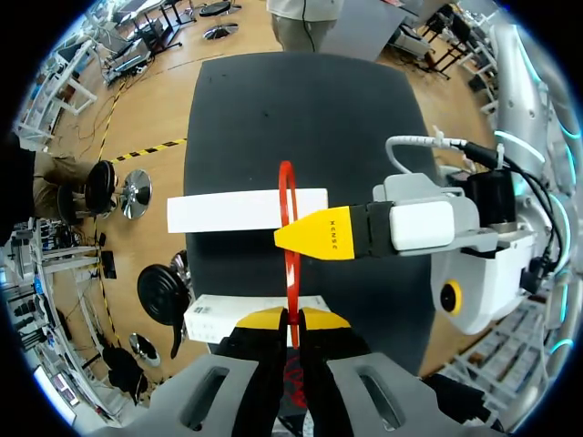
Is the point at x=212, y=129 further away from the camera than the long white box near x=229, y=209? Yep
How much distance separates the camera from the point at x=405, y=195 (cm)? Looks like 9.0 centimeters.
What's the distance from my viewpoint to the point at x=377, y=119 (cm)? It's roughly 43.5 centimeters from the lens.
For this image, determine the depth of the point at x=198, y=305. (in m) Approximately 0.329 meters.
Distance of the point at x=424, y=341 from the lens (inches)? That's 18.1 inches.
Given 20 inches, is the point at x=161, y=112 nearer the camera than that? Nope
